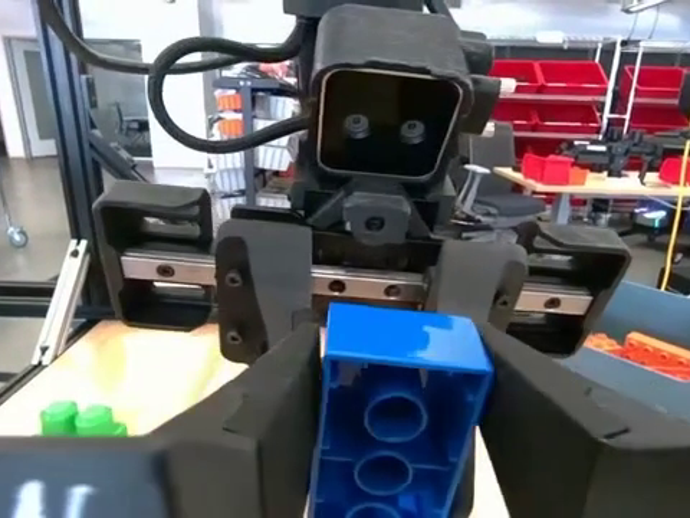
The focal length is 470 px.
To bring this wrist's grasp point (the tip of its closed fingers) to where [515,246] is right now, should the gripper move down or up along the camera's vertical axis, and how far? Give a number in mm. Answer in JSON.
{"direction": "up", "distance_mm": 23}

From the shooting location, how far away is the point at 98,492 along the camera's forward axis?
0.117ft

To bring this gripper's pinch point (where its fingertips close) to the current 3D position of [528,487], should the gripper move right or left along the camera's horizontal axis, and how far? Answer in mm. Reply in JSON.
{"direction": "right", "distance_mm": 19}

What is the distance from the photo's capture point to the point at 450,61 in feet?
0.454

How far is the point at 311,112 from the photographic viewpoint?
0.145 m

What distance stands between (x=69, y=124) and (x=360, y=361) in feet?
1.848

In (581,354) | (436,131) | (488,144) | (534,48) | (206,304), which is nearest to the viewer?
(436,131)

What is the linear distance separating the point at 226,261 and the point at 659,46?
16.329 ft

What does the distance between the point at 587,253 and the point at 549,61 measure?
4021 millimetres

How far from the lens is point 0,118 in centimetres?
424.9

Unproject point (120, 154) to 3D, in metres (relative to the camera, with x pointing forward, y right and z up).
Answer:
(0.538, -0.261, 0.121)

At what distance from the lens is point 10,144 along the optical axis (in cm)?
436.2

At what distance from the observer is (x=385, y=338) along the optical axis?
9.0 centimetres

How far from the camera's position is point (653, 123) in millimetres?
3758

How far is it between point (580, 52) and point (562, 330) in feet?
15.026

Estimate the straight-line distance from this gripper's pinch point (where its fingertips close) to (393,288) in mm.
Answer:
63

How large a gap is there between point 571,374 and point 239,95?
10.891 ft

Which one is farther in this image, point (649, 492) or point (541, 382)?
point (541, 382)

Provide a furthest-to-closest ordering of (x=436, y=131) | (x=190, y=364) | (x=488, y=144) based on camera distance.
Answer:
(x=488, y=144)
(x=190, y=364)
(x=436, y=131)

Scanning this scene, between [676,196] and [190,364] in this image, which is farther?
[676,196]

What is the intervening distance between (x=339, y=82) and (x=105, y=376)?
452 mm

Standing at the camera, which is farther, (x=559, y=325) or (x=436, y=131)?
(x=559, y=325)

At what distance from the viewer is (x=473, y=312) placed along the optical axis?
144 millimetres

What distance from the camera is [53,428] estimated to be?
0.354 meters

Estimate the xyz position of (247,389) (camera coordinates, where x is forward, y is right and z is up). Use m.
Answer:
(0.071, -0.015, -0.020)

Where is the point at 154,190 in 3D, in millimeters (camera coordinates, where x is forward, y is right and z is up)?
(156, -64, 23)

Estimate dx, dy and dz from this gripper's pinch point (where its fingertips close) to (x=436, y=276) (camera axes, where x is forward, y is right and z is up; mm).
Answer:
(42, 19, 13)
